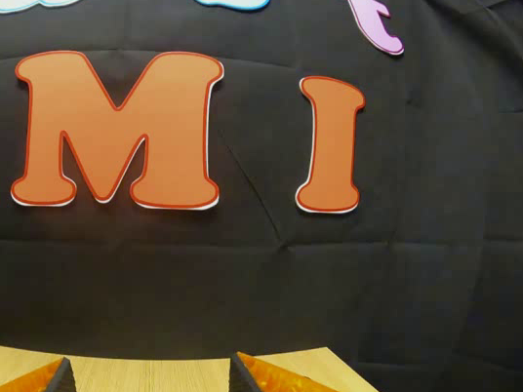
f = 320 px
How much distance separates the camera from point x=191, y=155?
=> The scene depth at point x=191, y=155 is 53.6cm.
How much distance separates the camera from point x=148, y=334?
=> The scene depth at point x=148, y=334 is 56.3cm.
How much distance separates the camera from point x=369, y=122?
=> The scene depth at point x=369, y=122 is 68.7cm.
How much distance separates the camera from point x=207, y=115?
=> The scene depth at point x=207, y=115 is 54.4cm.
